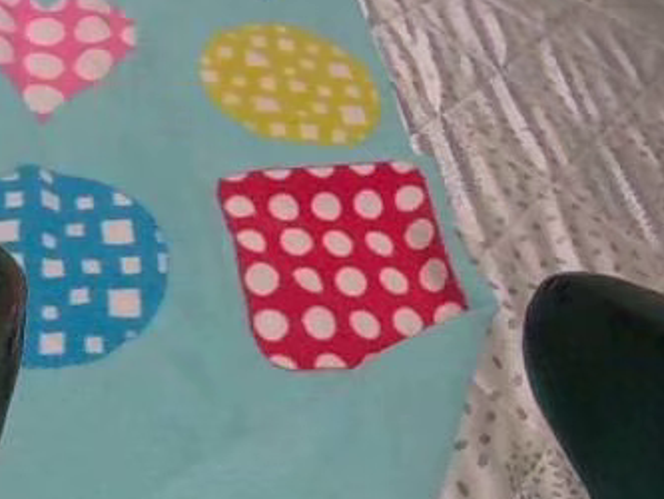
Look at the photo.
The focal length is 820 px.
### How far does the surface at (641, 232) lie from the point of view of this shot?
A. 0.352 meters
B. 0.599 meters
B

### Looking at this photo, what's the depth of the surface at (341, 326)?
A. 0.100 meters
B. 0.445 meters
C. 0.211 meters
B

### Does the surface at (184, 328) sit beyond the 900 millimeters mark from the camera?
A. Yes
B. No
B

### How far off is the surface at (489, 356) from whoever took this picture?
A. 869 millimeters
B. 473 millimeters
B

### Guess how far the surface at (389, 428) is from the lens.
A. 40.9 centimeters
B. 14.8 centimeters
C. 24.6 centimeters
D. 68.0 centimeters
A

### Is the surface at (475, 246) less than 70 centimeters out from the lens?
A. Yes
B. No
A

